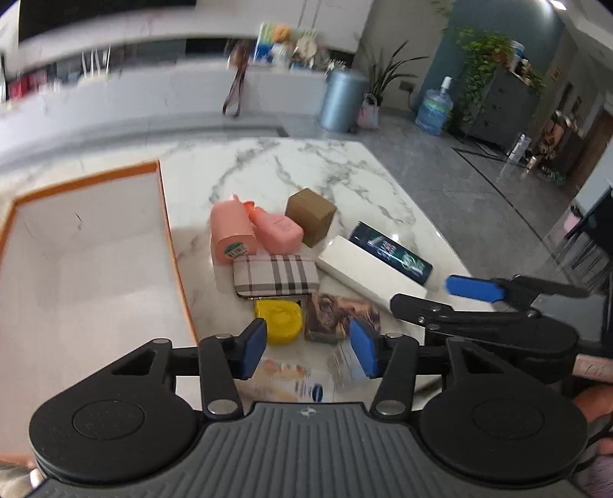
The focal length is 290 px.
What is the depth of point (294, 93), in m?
1.626
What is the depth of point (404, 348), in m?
0.091
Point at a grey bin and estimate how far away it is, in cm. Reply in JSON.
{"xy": [348, 87], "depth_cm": 148.9}
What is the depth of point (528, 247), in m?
1.440
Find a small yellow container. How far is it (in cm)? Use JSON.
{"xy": [282, 315], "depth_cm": 31.2}
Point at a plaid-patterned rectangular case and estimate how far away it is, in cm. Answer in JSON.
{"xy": [258, 275], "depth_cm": 33.7}
